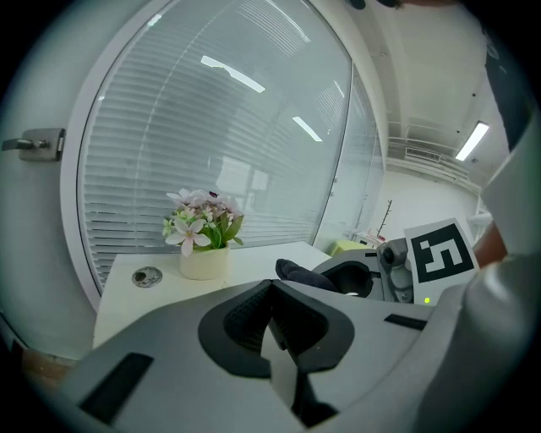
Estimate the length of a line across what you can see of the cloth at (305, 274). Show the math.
True size: about 7.0 cm
Edge pixels: (275, 267), (329, 280)
Size in pixels = sqrt((329 - 275)^2 + (280 - 267)^2) = 56 px
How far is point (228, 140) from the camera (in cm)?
32.3
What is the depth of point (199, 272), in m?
0.241
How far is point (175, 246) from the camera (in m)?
0.317
